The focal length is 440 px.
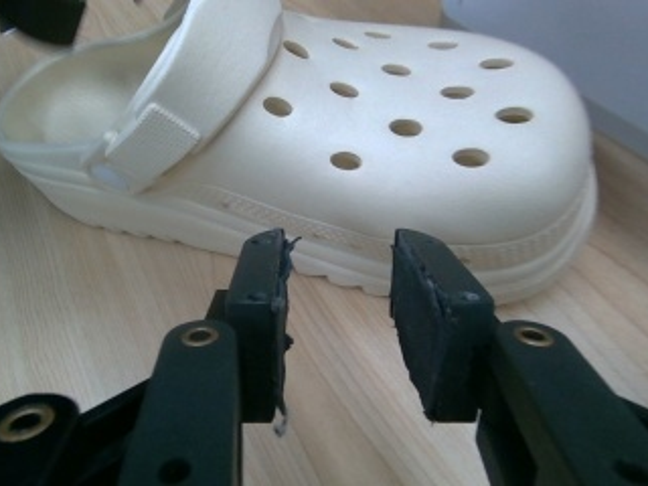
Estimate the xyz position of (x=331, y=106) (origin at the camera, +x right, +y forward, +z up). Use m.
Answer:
(0.002, 0.145, 0.045)

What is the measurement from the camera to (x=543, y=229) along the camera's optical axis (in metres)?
0.138

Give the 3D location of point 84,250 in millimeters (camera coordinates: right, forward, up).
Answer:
(-123, 220, -4)

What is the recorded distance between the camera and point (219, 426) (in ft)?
0.168

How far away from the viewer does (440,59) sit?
0.504 ft

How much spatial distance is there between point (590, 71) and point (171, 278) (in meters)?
0.214

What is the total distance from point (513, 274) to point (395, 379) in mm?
56

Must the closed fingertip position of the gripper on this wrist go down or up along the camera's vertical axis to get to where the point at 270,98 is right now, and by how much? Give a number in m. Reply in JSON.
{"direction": "up", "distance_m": 0.054}

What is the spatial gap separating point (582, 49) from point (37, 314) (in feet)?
0.950

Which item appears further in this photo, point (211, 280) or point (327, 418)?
point (211, 280)

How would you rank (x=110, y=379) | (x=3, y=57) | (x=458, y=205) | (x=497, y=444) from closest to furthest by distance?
(x=497, y=444)
(x=458, y=205)
(x=110, y=379)
(x=3, y=57)

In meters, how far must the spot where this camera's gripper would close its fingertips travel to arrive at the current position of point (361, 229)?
0.034

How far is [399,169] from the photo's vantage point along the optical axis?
13.6 centimetres

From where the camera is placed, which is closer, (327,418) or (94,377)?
(327,418)

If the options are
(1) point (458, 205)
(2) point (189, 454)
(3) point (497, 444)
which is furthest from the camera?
(1) point (458, 205)

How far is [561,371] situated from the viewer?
65 millimetres

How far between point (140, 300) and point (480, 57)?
171 mm

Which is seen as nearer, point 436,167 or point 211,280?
point 436,167

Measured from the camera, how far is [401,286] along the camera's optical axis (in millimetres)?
97

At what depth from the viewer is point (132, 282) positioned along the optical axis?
20.5 cm

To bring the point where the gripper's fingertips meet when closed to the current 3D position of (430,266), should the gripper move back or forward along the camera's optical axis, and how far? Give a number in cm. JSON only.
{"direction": "back", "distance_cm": 2.6}

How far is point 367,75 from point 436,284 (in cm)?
9.7

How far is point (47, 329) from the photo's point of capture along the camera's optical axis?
0.660 ft

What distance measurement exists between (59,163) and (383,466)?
17.8 centimetres

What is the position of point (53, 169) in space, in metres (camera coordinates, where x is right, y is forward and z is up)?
(-0.119, 0.188, 0.033)

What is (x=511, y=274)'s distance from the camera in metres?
0.149

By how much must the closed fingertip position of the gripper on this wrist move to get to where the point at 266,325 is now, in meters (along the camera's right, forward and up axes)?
(-0.013, -0.041, -0.007)
